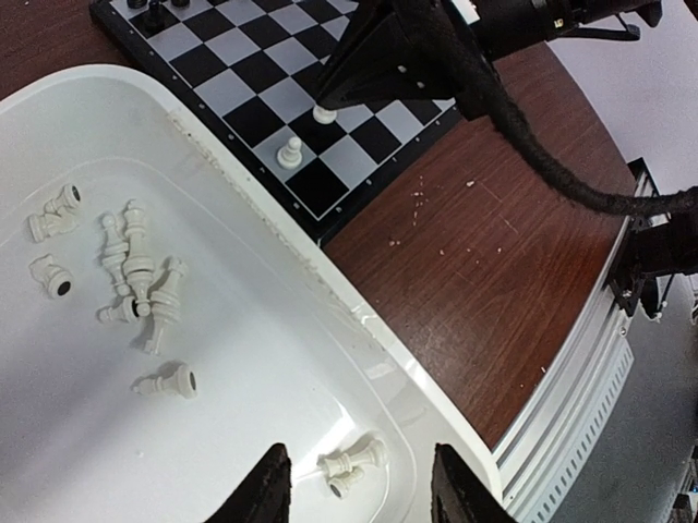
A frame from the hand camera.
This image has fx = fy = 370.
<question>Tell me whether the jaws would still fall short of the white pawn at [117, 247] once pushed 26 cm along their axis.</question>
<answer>Nope.</answer>
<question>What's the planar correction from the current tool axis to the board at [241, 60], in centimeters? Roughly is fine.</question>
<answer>Aligning the claw with the board at [241, 60] in the gripper's frame takes 9 cm left and 13 cm up.</answer>
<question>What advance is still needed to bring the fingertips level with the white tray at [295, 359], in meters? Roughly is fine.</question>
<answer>About 0.11 m along the axis.</answer>
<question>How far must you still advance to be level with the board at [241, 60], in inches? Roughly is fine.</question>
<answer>About 8 in.</answer>
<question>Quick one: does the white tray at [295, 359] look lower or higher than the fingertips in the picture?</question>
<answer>The white tray at [295, 359] is higher in the picture.</answer>
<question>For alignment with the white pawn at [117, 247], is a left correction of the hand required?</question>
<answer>Yep.</answer>
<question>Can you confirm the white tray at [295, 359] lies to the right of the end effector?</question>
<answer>Nope.</answer>
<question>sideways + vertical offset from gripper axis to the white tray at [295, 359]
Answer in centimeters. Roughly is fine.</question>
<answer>It's 4 cm left and 5 cm down in the gripper's frame.</answer>
